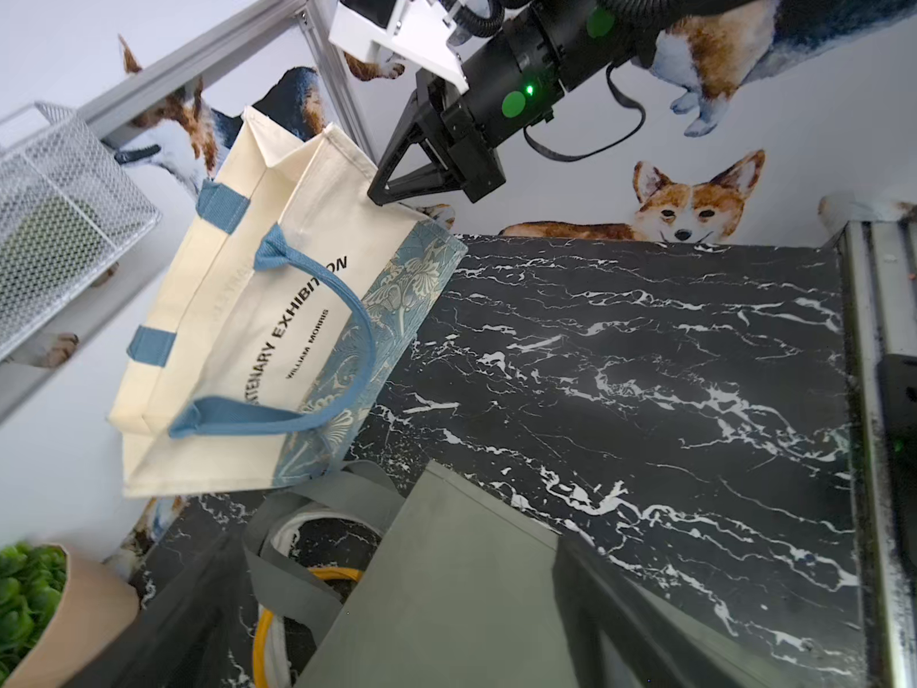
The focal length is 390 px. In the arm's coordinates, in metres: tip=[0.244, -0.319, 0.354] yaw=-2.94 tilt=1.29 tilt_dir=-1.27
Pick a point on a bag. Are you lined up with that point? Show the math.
Bag: at (254, 378)
Going straight down, the gripper lands: below the picture
Offset right in the picture ≈ -0.193 m
Offset up in the picture ≈ 0.208 m
Picture right, in the arm's axes = (cos(yaw), sin(yaw)) = (cos(-2.94), sin(-2.94)) = (-0.980, -0.200)
Picture up, in the arm's axes = (-sin(yaw), cos(yaw)) = (0.200, -0.980)
Move = offset right × picture right + offset up × picture up = -0.193 × (-0.980, -0.200) + 0.208 × (0.200, -0.980) = (0.231, -0.165) m
Goal = tip + move = (0.244, -0.319) + (0.231, -0.165) = (0.475, -0.484) m
Length of the move = √(0.231² + (-0.165)²) = 0.284 m
Lined up (within 0.02 m)? 0.284 ≥ 0.02, so no
